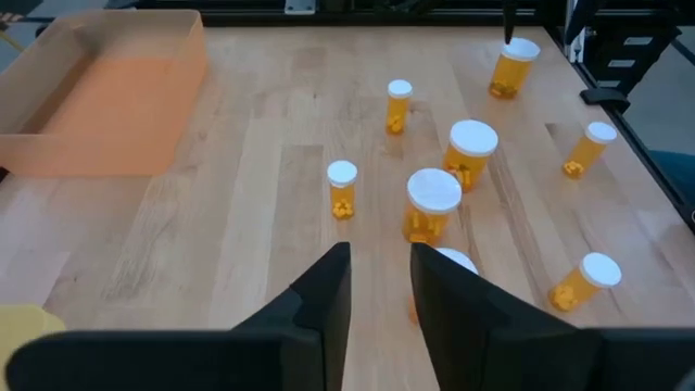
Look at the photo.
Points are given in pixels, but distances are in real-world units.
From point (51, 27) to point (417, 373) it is 23.2 inches.
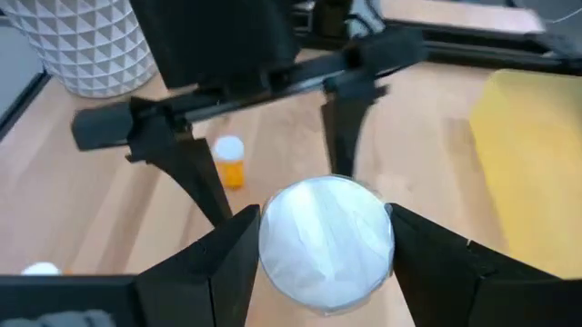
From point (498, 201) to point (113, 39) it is 17.5 inches.
